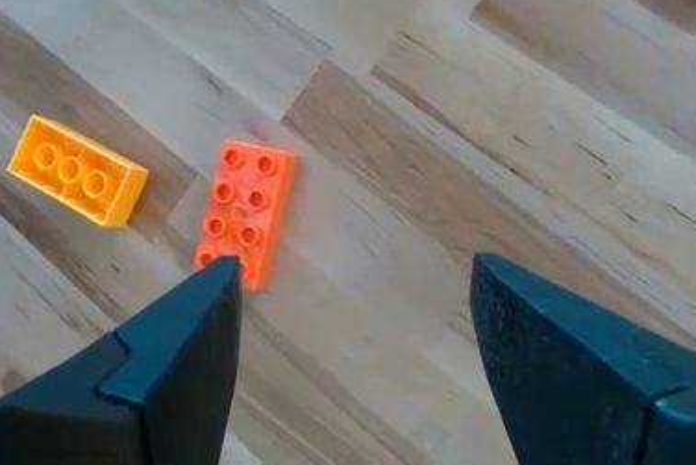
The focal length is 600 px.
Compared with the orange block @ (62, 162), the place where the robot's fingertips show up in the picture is lower.
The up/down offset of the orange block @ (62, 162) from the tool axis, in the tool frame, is 4.1 centimeters down.
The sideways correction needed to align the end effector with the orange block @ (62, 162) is 12.9 centimeters to the left.
